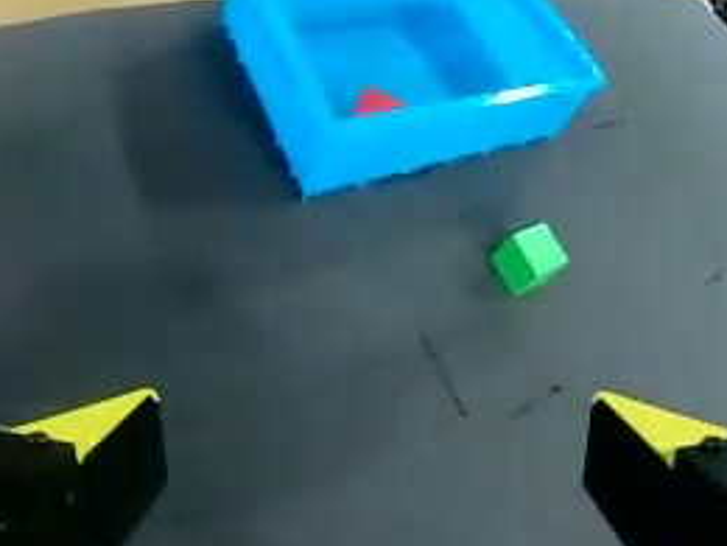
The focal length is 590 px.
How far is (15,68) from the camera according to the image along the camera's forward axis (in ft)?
1.046

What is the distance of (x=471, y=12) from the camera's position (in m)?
0.457

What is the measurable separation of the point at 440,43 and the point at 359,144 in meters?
0.186

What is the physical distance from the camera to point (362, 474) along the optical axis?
0.911 ft

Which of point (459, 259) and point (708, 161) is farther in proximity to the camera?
point (708, 161)

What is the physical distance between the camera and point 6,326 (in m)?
0.256

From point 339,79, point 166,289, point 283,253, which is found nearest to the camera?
point 166,289

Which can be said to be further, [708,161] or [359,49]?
[708,161]

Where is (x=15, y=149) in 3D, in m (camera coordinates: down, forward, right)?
(-0.065, 0.296, -0.204)

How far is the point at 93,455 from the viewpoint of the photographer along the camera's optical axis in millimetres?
82

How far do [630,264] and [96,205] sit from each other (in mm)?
356

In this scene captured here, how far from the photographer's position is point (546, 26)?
1.294 feet

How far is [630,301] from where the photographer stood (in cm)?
38.2

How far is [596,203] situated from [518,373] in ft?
0.535

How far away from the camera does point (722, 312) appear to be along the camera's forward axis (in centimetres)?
40.7

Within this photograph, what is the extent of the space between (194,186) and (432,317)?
154 millimetres

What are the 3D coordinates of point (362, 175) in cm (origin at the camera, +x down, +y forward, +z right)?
(-5.8, 34.5, -0.1)

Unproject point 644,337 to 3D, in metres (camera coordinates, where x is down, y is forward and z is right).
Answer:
(0.049, 0.371, 0.191)

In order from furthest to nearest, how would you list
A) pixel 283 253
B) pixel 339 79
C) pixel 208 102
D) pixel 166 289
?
pixel 339 79
pixel 208 102
pixel 283 253
pixel 166 289

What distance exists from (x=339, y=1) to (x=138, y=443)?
15.10 inches

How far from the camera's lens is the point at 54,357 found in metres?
0.258

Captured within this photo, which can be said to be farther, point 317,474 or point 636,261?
point 636,261

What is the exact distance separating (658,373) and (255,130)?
31.0 cm
